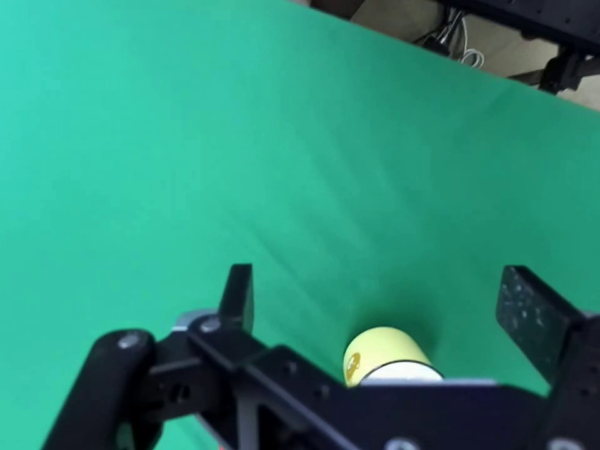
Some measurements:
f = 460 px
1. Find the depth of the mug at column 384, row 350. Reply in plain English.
The range from the camera to the mug at column 384, row 350 is 439 mm.
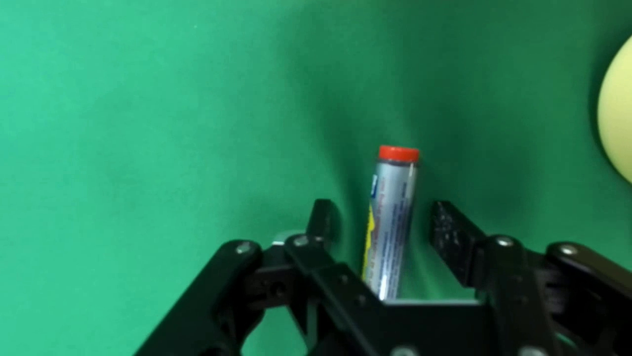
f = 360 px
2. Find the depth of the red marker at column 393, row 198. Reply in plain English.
The range from the camera to the red marker at column 393, row 198 is 155 mm.
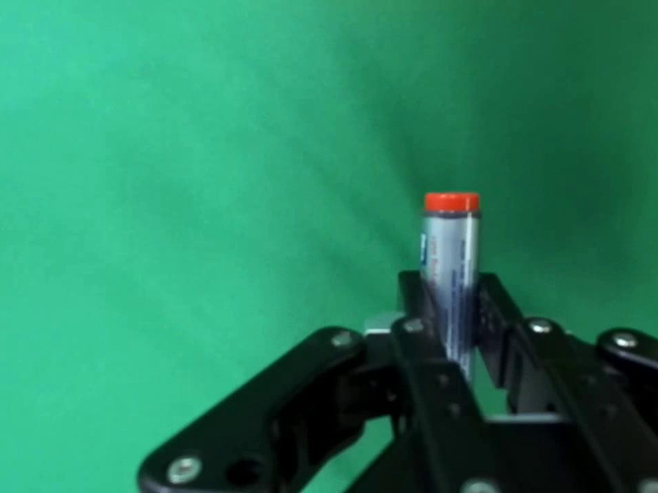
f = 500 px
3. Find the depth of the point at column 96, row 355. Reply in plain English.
The range from the camera to the point at column 96, row 355 is 210 mm.
